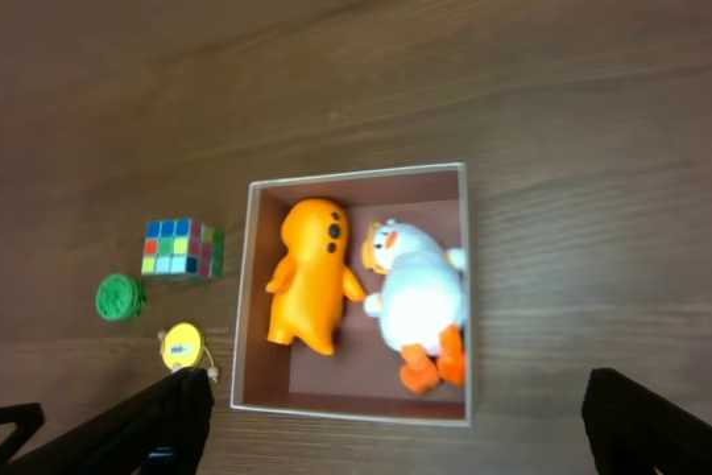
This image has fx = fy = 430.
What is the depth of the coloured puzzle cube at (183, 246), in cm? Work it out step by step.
Physical size ~ 5.9 cm
Opposite edges: (181, 276), (185, 219)
Size in pixels = sqrt((185 - 181)**2 + (276 - 219)**2) = 57 px
Depth = focal length * physical size / size in pixels = 430 * 5.9 / 57 = 44.5 cm
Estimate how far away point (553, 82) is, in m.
0.422
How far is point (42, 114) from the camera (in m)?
0.639
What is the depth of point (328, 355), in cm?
42.4
